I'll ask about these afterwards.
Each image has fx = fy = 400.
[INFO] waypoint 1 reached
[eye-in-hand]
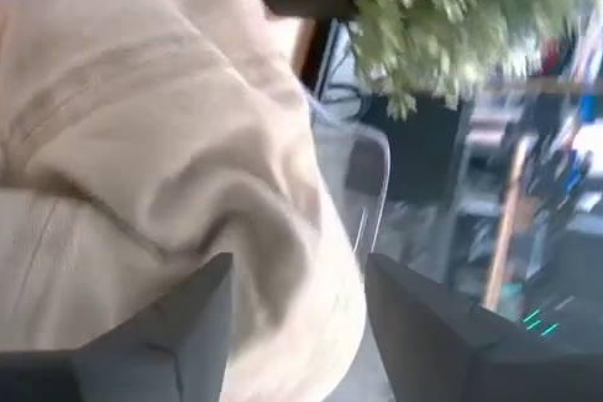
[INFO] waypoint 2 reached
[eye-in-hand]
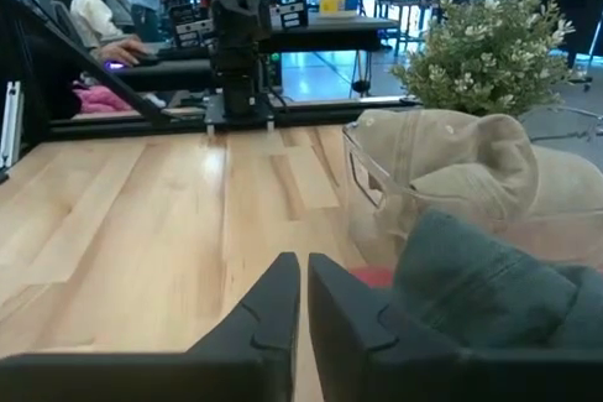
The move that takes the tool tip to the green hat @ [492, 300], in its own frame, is 8.4 centimetres right, 4.3 centimetres down and 4.7 centimetres forward.
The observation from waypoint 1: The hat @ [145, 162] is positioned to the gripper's left.
